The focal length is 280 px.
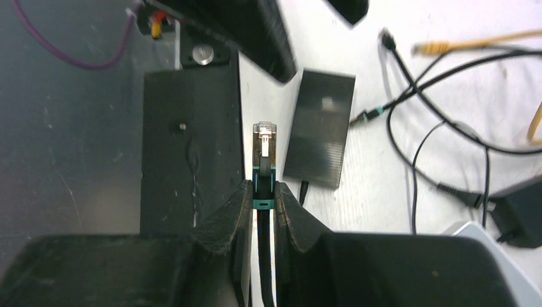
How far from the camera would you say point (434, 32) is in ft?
1.233

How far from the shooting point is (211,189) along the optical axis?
347 mm

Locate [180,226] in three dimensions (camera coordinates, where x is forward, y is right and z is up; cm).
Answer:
(33.9, -10.8, -9.0)

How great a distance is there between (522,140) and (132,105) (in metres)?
0.503

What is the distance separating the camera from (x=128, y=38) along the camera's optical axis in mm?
406

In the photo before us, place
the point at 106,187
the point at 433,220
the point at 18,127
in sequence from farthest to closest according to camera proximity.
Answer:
the point at 18,127 > the point at 106,187 > the point at 433,220

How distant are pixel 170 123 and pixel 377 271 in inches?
14.63

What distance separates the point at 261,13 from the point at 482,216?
353mm

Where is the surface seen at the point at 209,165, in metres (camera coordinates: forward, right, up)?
(0.355, -0.076, -0.016)

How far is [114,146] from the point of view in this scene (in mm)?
369

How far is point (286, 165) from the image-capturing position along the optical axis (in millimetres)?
324

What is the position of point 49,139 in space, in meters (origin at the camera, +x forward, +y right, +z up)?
(0.378, -0.302, 0.019)

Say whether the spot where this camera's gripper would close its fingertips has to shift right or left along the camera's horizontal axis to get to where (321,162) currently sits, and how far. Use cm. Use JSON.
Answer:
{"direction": "right", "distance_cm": 6.3}

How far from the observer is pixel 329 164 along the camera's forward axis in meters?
0.319

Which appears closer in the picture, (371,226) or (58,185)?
(371,226)

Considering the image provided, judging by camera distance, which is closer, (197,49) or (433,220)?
(433,220)

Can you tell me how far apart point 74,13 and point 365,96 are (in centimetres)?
45.3

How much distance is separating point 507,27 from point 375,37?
17.5cm

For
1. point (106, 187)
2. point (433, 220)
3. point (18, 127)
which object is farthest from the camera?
point (18, 127)

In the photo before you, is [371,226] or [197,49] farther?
[197,49]

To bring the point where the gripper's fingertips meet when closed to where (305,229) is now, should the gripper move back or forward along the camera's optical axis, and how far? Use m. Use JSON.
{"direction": "back", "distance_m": 0.068}

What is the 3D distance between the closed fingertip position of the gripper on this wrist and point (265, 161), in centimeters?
1.6

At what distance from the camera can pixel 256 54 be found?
4.62 inches

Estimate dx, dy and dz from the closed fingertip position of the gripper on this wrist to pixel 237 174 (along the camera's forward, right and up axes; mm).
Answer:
(201, -37, -8)

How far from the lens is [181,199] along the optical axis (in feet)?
1.135

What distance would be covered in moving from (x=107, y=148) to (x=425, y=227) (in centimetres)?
41.2

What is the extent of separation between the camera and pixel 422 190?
0.330 metres
